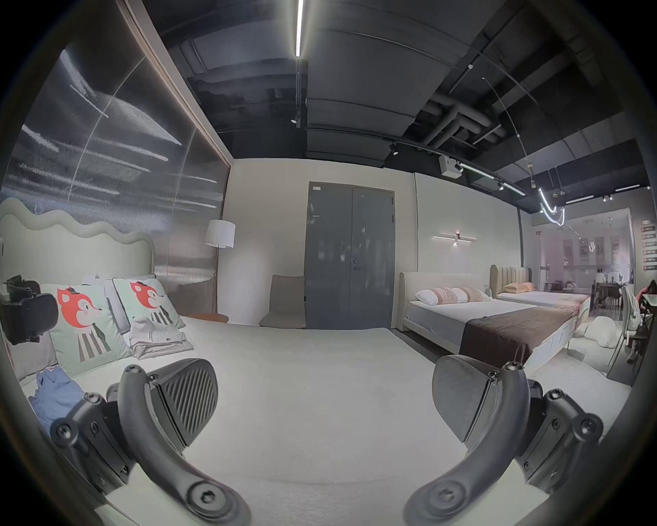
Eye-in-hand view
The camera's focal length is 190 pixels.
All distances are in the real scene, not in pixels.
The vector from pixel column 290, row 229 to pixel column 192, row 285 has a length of 63 in.
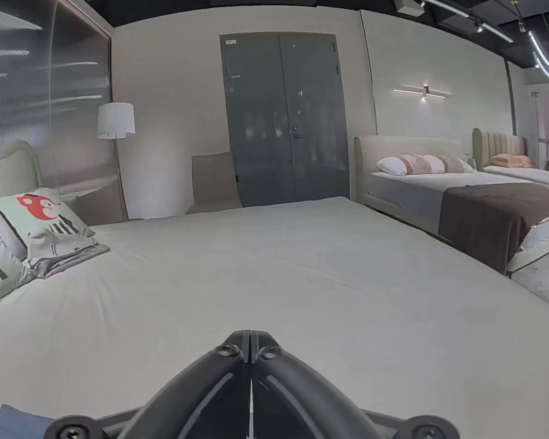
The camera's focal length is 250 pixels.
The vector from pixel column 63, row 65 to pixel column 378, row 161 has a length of 137 in.
